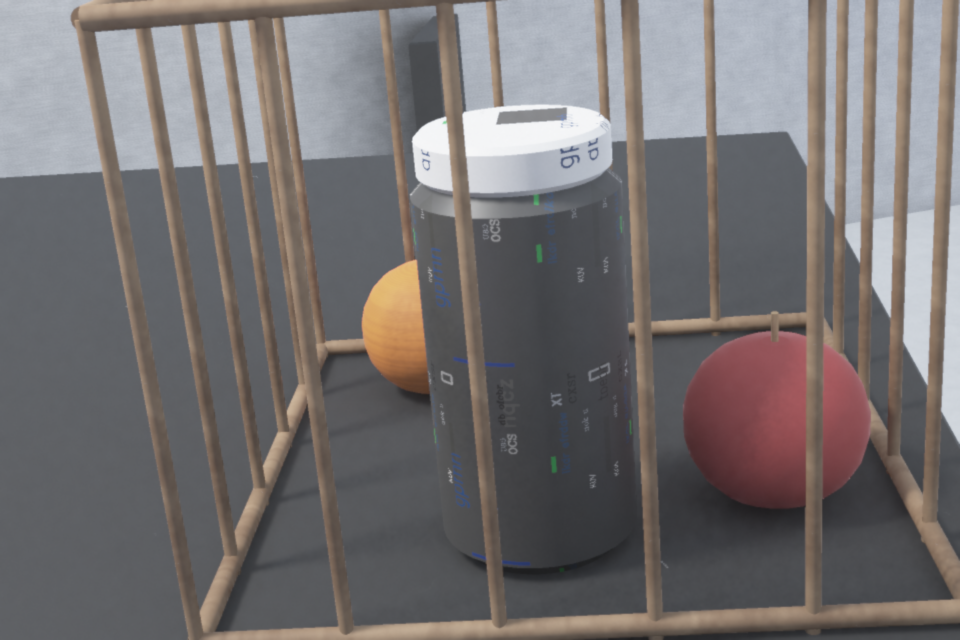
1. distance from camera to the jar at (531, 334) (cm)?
The jar at (531, 334) sits about 40.0 centimeters away.
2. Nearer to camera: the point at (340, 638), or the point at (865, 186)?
That's the point at (340, 638).
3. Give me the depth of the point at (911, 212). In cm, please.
It's 386.9 centimeters away.
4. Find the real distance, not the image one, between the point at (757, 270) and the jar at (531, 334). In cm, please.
My estimate is 32.7 centimeters.
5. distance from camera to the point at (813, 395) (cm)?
Estimated at 36.5 centimeters.
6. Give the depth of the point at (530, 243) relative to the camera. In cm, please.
Looks like 39.0 centimeters.
